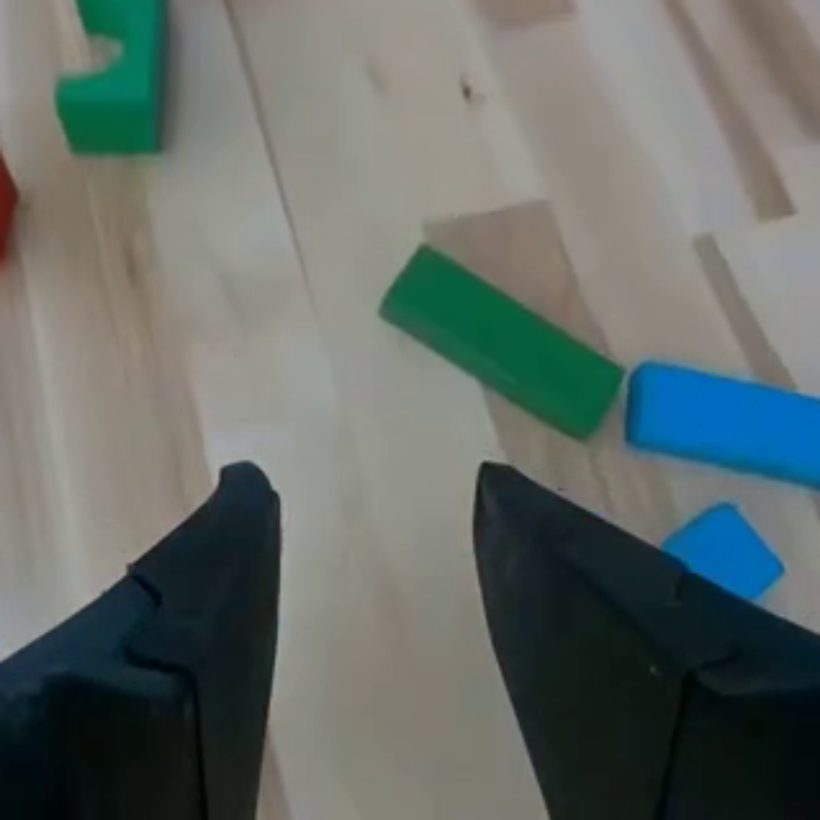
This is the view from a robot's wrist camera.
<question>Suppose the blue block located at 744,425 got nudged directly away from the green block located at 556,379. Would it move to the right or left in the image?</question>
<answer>Right</answer>
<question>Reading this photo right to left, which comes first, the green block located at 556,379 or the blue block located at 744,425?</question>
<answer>The blue block</answer>
